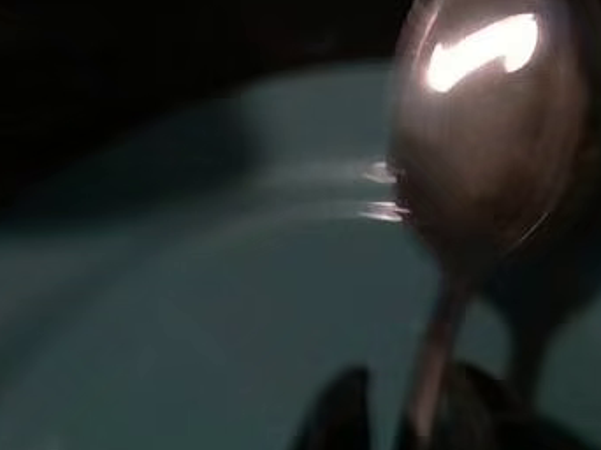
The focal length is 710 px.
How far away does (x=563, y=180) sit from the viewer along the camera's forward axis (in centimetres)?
11.9

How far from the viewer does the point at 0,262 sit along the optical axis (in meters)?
0.167

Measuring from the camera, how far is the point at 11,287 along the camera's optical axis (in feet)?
0.533

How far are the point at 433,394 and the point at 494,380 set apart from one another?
0.43 inches

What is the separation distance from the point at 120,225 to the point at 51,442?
5.5 centimetres

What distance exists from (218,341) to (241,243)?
2.7 centimetres

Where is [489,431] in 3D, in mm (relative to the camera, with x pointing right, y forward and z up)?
(23, 83, -25)

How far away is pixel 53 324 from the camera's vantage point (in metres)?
0.157

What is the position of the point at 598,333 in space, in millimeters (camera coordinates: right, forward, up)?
(55, 126, -20)

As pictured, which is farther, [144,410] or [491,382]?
[144,410]

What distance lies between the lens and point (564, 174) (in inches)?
4.70

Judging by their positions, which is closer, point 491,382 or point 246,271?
point 491,382

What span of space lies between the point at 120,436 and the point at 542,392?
7.8 centimetres

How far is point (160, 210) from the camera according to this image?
6.85 inches

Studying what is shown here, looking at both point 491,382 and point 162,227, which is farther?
point 162,227

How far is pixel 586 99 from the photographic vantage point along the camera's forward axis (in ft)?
0.396

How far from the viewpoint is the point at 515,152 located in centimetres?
12.0

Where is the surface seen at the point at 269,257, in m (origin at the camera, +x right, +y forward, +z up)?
(-0.007, 0.160, -0.007)

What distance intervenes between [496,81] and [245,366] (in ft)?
0.235

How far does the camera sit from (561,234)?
0.128 m

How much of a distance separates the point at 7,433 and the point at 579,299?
0.370 feet
